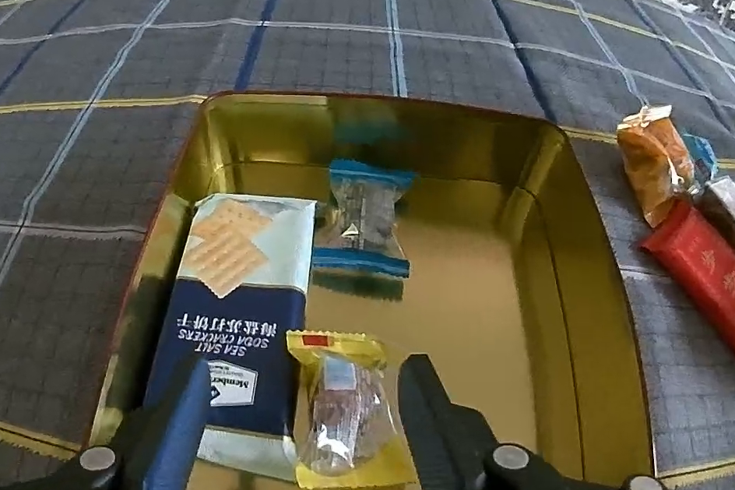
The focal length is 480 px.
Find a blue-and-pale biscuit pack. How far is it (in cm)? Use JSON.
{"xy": [240, 289], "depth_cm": 19.0}
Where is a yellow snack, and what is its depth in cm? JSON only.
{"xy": [353, 447], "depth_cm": 15.3}
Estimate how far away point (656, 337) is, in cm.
18.9
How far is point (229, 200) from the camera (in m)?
0.217
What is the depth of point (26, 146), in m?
0.276
